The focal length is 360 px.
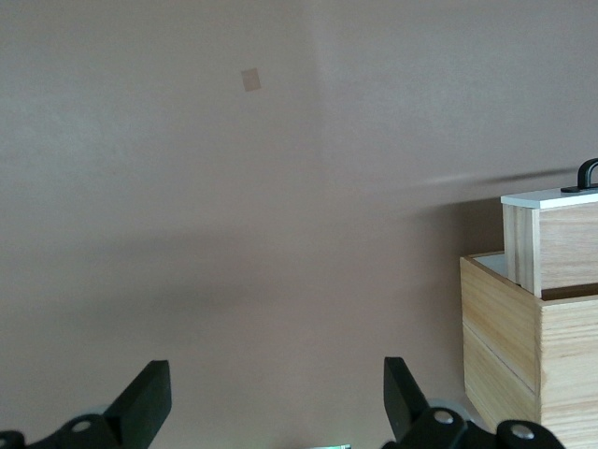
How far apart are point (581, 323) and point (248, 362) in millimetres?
479

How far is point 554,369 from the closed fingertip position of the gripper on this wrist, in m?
0.392

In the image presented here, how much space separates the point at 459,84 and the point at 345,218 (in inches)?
10.28

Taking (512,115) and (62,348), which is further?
(62,348)

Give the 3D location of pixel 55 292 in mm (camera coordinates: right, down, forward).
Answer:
(-408, 106, 595)

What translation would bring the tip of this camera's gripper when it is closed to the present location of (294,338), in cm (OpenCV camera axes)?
(-0.2, 12.4, 45.1)

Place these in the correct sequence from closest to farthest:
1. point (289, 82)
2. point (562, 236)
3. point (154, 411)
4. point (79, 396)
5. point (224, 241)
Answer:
point (154, 411), point (562, 236), point (289, 82), point (224, 241), point (79, 396)

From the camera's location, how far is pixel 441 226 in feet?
1.900

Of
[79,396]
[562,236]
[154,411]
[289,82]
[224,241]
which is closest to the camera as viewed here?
[154,411]

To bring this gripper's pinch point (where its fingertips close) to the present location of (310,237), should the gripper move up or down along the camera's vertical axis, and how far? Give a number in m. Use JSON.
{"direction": "up", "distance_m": 0.049}

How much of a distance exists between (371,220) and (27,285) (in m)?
0.574

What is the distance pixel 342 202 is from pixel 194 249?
0.248 meters

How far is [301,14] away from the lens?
51.4cm

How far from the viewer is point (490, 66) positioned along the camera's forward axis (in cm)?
53.0

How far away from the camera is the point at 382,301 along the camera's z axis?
60.4 cm

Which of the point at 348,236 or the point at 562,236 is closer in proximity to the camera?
the point at 562,236

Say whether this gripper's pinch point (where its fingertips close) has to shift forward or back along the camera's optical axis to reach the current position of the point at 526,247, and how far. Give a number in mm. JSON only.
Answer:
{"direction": "forward", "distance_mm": 257}

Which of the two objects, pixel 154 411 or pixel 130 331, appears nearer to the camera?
pixel 154 411

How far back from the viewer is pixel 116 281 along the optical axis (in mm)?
592

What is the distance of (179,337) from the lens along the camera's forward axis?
0.613 metres

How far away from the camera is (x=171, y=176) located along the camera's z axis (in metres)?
0.559

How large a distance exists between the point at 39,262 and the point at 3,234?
0.227 feet

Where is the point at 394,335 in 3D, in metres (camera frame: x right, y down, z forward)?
(0.158, 0.182, 0.616)

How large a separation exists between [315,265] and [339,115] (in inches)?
9.30

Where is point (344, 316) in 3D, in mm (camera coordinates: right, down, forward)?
(71, 148, 609)

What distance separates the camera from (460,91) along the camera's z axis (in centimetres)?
53.7

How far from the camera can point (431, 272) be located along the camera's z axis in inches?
23.39
